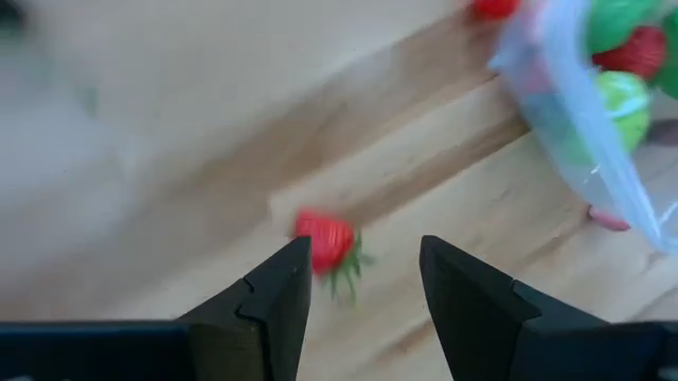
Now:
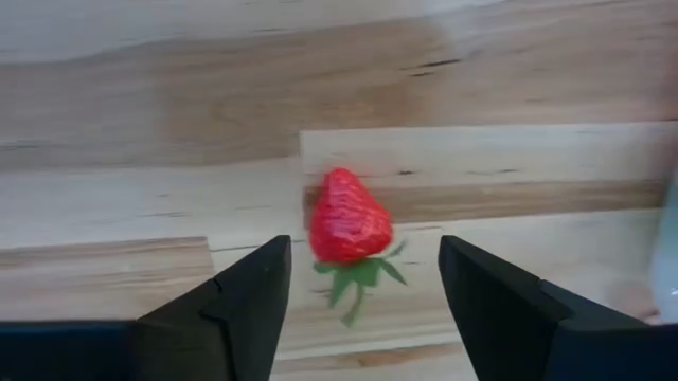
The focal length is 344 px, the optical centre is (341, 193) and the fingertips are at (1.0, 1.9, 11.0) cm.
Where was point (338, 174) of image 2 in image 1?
[303, 216]
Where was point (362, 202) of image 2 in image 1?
[323, 225]
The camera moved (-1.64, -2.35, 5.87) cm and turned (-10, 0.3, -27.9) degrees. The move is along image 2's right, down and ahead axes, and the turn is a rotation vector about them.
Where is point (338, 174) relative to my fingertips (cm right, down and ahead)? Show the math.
In image 1: (303, 216)
Lens distortion: small
Without the rotation = (303, 216) rotated by (10, -0.3, 27.9) degrees = (309, 137)
Shift in y = 137 − 174 = -37 px
Pixels from centre = 137 − 193 = -56 px
Depth = (focal length × move down − pixels from centre × move ahead) / shift = (344 × (-2.35) − (-56) × 5.87) / (-37) = (-808.4 − (-328.72)) / (-37) = -479.68 / (-37) = 13.0 cm
Right of the camera = (x − centre x) × depth / focal length = (338 − 341) × 13.0 / 344 = -0.1 cm
Down from the camera = (y − centre y) × depth / focal length = (174 − 193) × 13.0 / 344 = -0.7 cm
From the fingertips = (right, down, depth) − fingertips = (-0.1, -0.7, 13.0) − (1.0, 1.9, 11.0) = (-1.1, -2.6, 2.0) cm
If I closed now, would that point be between the fingertips? no
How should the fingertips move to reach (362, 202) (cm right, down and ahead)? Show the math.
In image 1: (323, 225)
Lens distortion: small
Without the rotation = (323, 225) rotated by (10, -0.3, 27.9) degrees = (323, 155)
Shift in y = 155 − 202 = -47 px
Pixels from centre = 155 − 193 = -38 px
Depth = (focal length × move down − pixels from centre × move ahead) / shift = (344 × (-2.35) − (-38) × 5.87) / (-47) = (-808.4 − (-223.06)) / (-47) = -585.34 / (-47) = 12.5 cm
Right of the camera = (x − centre x) × depth / focal length = (362 − 341) × 12.5 / 344 = 0.8 cm
Down from the camera = (y − centre y) × depth / focal length = (202 − 193) × 12.5 / 344 = 0.3 cm
From the fingertips = (right, down, depth) − fingertips = (0.8, 0.3, 12.5) − (1.0, 1.9, 11.0) = (-0.2, -1.6, 1.5) cm
If I closed now, would that point be between the fingertips? no
